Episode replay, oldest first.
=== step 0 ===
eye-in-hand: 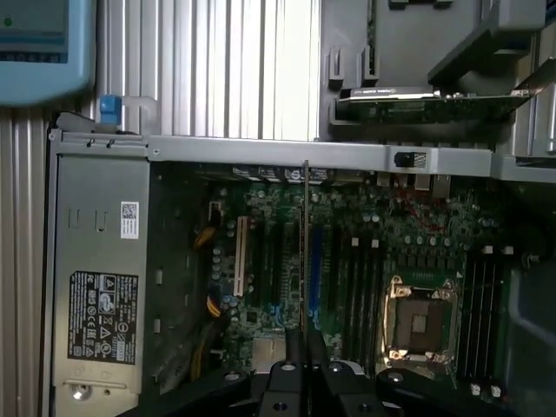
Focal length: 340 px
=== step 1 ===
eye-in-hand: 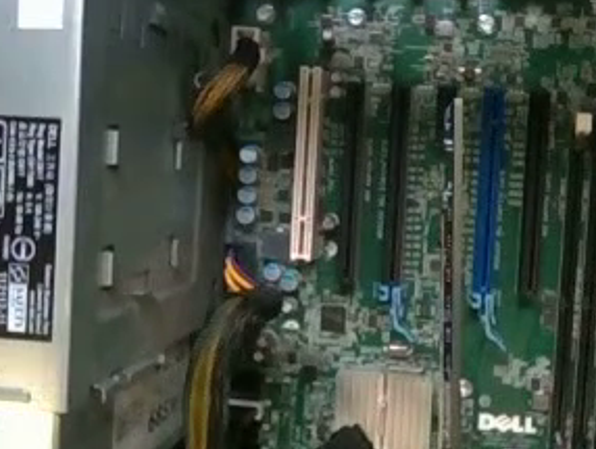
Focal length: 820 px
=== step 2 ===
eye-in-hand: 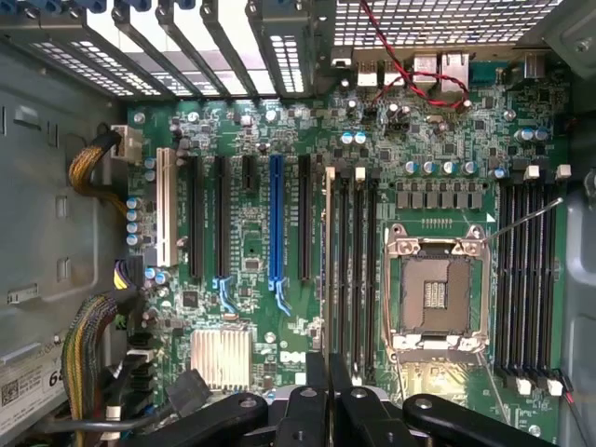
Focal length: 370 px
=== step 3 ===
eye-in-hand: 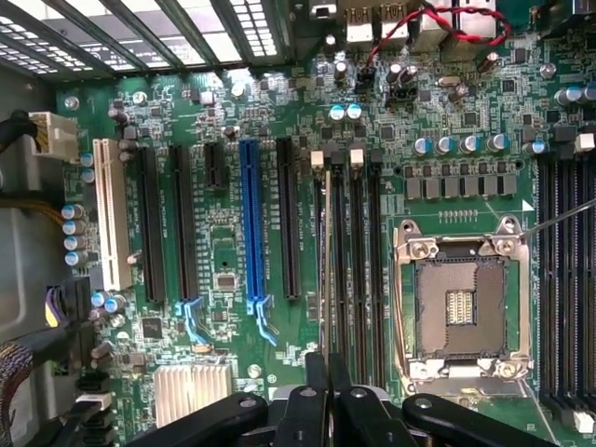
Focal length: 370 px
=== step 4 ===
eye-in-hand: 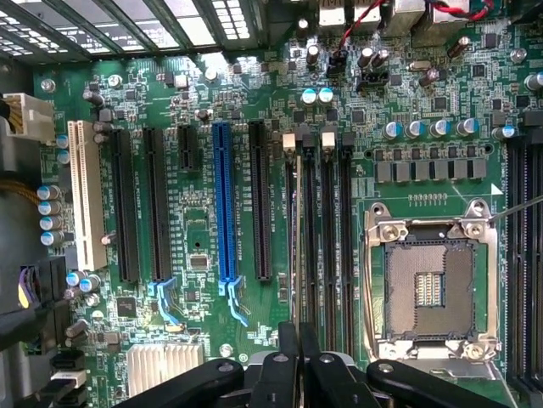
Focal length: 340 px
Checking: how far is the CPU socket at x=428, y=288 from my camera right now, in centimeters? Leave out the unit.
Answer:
19.4
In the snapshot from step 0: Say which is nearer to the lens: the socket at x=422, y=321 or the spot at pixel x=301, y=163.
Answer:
spot at pixel x=301, y=163
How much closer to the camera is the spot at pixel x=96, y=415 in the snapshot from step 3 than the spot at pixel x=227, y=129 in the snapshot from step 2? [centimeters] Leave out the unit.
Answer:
5.3
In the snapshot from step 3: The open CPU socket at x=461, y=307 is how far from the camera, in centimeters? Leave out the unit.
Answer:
20.9
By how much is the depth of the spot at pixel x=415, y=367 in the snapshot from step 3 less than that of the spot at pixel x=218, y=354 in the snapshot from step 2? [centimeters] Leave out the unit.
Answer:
6.3
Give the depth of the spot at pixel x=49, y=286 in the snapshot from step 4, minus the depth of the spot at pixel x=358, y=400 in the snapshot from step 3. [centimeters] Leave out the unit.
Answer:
8.9
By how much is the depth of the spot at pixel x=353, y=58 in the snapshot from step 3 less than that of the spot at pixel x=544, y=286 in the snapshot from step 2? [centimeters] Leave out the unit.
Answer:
5.4
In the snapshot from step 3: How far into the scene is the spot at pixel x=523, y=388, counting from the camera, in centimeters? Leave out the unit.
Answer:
19.9
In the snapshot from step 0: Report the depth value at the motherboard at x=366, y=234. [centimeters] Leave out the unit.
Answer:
37.1
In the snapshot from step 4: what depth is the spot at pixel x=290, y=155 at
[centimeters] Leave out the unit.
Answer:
18.3
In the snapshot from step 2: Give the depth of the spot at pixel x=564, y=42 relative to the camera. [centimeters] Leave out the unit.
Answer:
20.0
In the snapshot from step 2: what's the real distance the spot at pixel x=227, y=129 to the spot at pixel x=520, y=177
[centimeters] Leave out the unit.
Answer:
20.9
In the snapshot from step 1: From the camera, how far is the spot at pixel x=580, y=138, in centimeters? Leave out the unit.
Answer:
34.8
